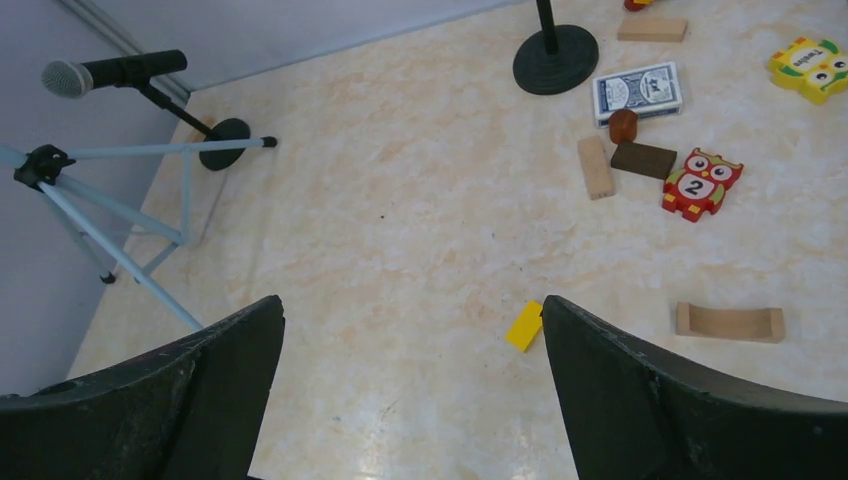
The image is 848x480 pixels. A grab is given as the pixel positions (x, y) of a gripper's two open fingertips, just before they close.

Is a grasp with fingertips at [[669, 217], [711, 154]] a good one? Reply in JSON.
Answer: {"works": true}

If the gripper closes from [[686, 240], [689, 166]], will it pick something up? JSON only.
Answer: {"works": false, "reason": "finger_hits_object"}

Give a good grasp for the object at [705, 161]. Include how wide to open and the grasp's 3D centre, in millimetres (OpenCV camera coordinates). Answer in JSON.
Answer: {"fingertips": [[653, 203], [748, 174]], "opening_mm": 90, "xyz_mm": [283, -55, 440]}

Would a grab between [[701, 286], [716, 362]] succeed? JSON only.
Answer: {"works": true}

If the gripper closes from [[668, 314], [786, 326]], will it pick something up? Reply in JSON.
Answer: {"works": true}

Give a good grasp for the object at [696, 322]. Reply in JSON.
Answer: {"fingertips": [[723, 300], [725, 351]]}

